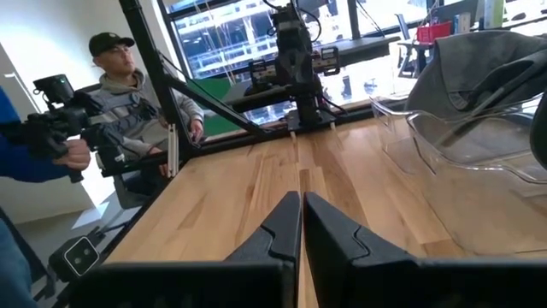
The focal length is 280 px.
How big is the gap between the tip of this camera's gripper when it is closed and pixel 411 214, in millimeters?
303

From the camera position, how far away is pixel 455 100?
498 millimetres

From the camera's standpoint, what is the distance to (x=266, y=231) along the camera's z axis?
7.1cm

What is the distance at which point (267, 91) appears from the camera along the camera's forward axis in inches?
44.69

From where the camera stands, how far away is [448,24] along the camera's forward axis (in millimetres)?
2173

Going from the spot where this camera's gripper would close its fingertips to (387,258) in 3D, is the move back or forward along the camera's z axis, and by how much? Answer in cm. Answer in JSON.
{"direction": "back", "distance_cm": 5.1}

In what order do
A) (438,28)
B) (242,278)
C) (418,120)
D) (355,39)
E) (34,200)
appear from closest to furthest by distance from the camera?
(242,278) < (418,120) < (355,39) < (438,28) < (34,200)

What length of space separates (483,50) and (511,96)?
0.136 meters

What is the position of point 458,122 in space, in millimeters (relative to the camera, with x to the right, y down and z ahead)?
(287, -51, 441)

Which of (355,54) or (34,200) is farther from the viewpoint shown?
(34,200)

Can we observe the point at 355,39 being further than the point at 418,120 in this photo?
Yes

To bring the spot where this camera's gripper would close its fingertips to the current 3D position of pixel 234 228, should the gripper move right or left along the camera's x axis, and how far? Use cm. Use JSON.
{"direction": "left", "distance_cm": 7.9}

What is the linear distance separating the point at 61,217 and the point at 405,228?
12.120ft

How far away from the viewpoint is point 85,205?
115.40 inches

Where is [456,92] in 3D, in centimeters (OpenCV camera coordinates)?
(32.1, -11.2, 49.7)

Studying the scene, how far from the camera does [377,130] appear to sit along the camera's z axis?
0.649 m

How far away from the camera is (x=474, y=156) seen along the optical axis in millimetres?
444

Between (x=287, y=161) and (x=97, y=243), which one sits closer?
(x=97, y=243)

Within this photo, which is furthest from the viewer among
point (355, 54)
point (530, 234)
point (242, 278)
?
point (355, 54)

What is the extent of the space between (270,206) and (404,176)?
0.222 metres

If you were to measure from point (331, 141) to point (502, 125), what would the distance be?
0.329 meters

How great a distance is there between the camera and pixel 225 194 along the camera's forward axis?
541 mm

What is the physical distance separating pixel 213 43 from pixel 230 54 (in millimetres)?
257

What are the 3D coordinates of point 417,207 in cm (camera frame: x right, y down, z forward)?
(18.5, 7.0, 36.8)

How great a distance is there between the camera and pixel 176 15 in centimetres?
350.8

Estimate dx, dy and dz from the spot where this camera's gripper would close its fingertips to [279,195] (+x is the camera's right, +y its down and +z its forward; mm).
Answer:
(-9, 53, 377)

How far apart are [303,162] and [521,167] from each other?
35.4 centimetres
